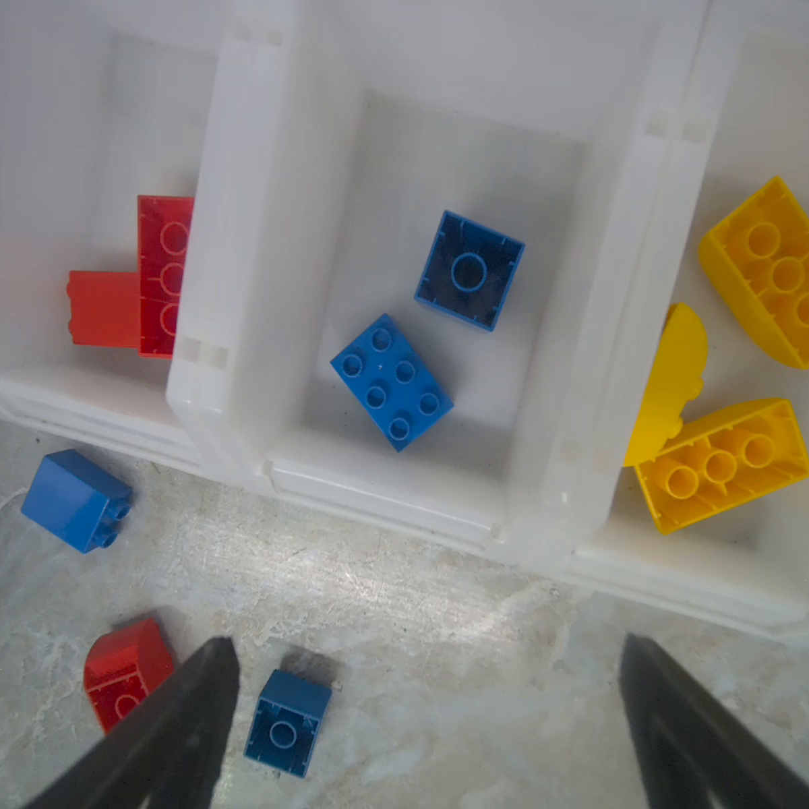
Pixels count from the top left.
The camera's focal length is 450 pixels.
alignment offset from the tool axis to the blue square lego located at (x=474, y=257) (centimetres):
right: 1.1 / up: 5.8
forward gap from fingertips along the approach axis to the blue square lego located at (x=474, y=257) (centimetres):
11.1
